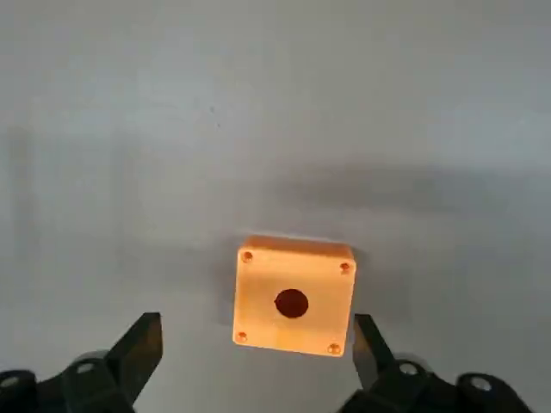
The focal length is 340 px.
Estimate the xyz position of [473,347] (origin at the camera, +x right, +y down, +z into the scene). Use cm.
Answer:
(15.0, 10.4, 25.4)

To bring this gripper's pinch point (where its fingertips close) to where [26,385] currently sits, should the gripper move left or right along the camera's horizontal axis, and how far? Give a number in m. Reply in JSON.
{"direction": "left", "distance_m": 0.061}

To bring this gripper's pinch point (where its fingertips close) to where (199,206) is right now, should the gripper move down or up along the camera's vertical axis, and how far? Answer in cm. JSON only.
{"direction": "up", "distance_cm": 5.4}

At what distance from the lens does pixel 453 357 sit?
256 millimetres

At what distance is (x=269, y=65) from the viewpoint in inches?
8.95

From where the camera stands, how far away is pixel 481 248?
0.24 m

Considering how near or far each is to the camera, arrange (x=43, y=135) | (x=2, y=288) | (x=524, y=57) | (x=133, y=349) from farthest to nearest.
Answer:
(x=2, y=288) > (x=43, y=135) > (x=524, y=57) > (x=133, y=349)

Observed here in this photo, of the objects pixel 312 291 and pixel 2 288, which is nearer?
pixel 312 291

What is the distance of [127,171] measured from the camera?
247mm

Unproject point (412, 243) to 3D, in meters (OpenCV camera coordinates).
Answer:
(0.099, 0.024, 0.242)

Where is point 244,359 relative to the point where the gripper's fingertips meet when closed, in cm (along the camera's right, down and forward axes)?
(-1.8, 6.9, 11.3)

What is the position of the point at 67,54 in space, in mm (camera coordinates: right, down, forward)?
(-149, -111, 235)

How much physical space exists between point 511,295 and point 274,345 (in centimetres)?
17.9

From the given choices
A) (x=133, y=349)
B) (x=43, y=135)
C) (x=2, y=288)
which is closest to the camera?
(x=133, y=349)

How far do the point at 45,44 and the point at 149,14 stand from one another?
0.260ft

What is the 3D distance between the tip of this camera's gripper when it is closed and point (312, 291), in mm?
71

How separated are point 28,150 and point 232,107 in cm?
15.9

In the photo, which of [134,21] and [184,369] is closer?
[134,21]

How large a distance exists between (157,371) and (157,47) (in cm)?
25.2

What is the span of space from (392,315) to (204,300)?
14.5cm

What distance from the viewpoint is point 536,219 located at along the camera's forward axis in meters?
0.23

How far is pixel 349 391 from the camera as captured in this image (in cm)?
26.8

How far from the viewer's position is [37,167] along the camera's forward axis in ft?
0.83

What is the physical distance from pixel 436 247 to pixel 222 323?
17.3 centimetres

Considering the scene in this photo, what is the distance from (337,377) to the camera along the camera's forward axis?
0.27 m

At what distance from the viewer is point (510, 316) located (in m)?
0.25

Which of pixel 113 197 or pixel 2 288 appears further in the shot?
pixel 2 288
